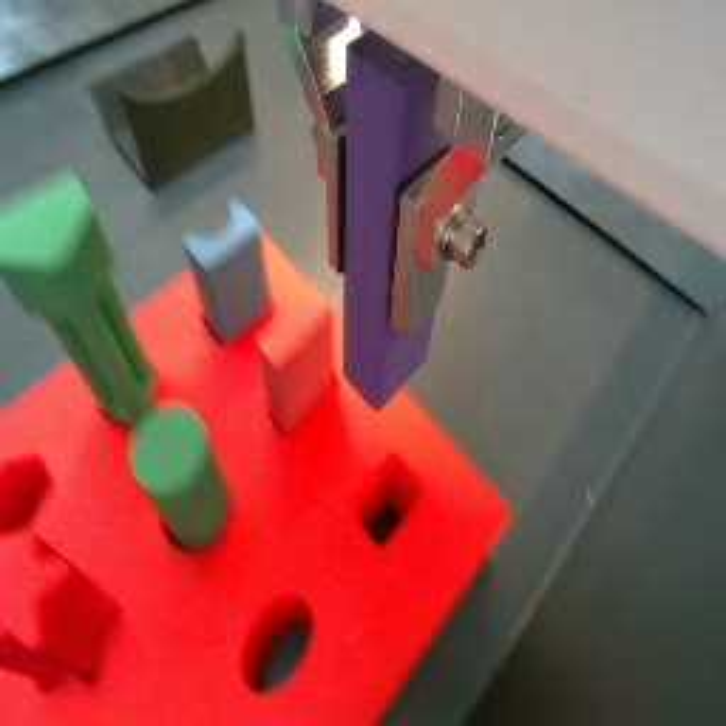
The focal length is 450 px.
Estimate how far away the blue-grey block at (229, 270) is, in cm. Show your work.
Actual size ≈ 3.9 cm
Edge pixels: (197, 280), (263, 260)
Apparent size = √((263 − 197)² + (280 − 260)²) = 69 px
Depth = focal length × actual size / apparent size = 450 × 3.9 / 69 = 25.4 cm
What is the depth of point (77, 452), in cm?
24.4
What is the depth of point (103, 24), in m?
0.526
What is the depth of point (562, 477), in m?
0.299
